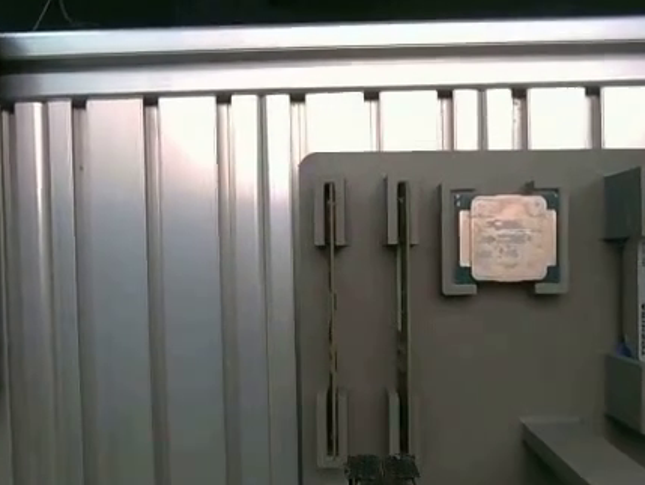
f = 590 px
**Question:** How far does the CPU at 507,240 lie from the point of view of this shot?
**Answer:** 29.6 centimetres or so.

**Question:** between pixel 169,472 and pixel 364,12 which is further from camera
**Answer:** Probably pixel 364,12.

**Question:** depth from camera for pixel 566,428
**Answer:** Depth: 29.5 centimetres.

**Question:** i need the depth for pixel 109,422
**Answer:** Estimated at 32.2 centimetres.

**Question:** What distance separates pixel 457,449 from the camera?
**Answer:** That's 30.6 centimetres.

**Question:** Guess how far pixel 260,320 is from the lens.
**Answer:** Maybe 32.1 centimetres.

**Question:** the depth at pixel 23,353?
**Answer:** About 32.6 centimetres.

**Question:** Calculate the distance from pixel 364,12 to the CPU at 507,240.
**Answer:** The distance is about 94.9 centimetres.

